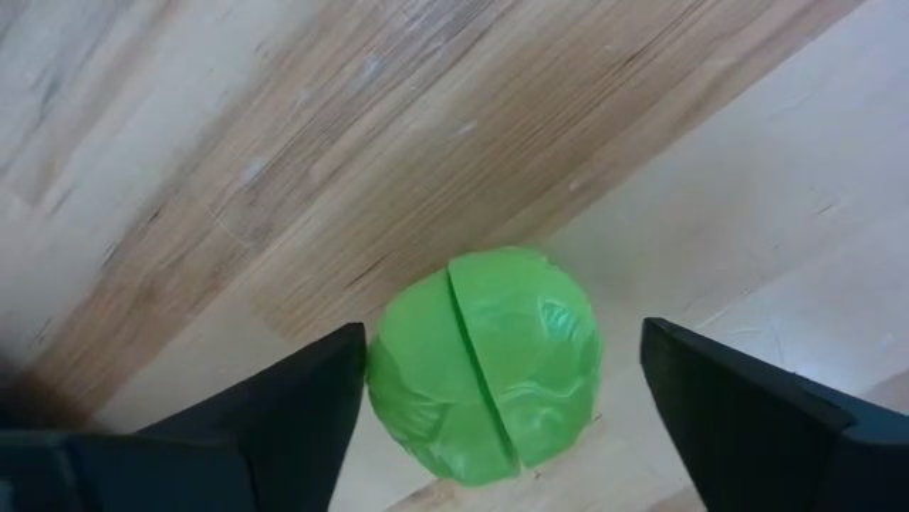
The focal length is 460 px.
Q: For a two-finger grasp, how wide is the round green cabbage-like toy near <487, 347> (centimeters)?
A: Roughly 4.9 cm
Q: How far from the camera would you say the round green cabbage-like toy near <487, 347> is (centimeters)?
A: Roughly 8.8 cm
